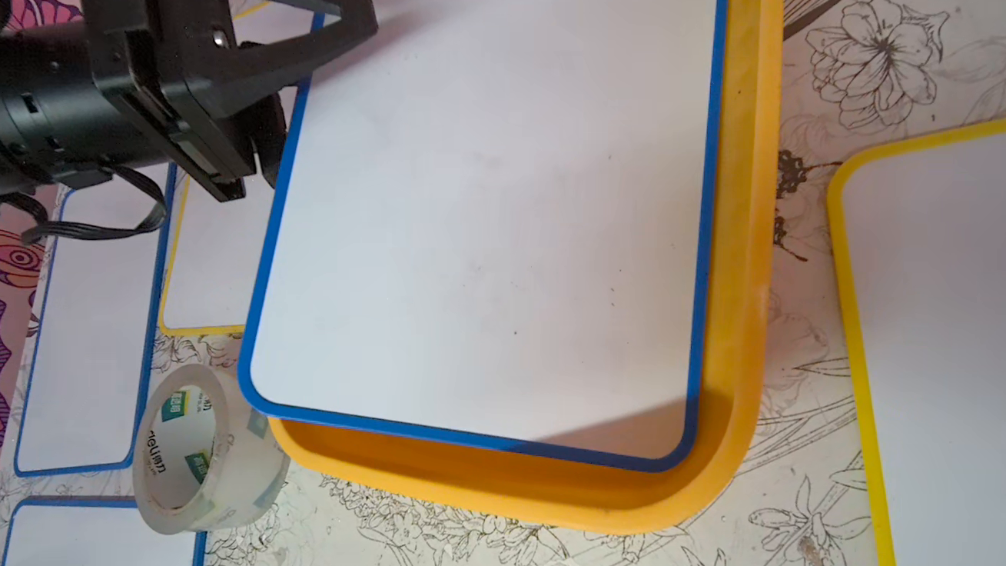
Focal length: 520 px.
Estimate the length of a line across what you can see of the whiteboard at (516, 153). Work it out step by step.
True size ≈ 19.5 cm
Edge pixels: (298, 122), (711, 181)
Apparent size = sqrt((711 - 298)^2 + (181 - 122)^2) = 417 px
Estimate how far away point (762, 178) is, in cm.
18.4
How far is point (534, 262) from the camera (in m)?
0.22
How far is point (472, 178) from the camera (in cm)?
23.1
